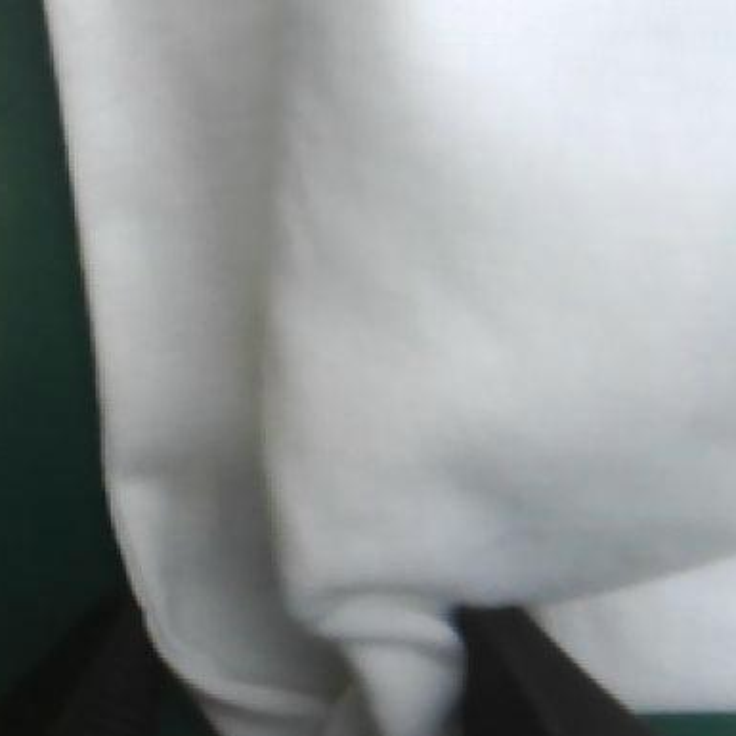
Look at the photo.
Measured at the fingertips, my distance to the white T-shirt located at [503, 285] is 55mm.
